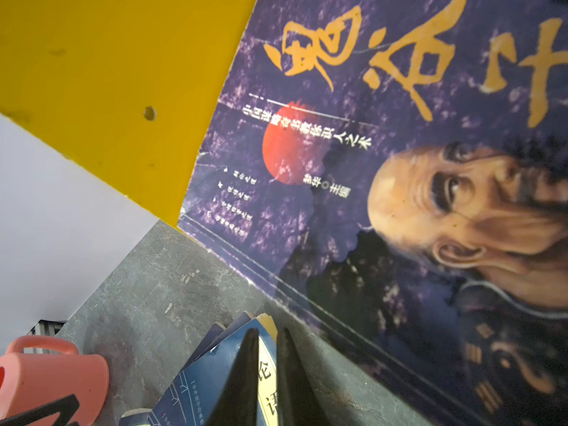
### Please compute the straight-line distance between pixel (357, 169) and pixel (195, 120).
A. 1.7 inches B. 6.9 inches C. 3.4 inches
C. 3.4 inches

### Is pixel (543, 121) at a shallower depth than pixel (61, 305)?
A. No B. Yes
B. Yes

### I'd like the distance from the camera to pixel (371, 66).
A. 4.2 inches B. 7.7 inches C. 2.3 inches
A. 4.2 inches

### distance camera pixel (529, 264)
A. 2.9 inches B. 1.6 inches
A. 2.9 inches

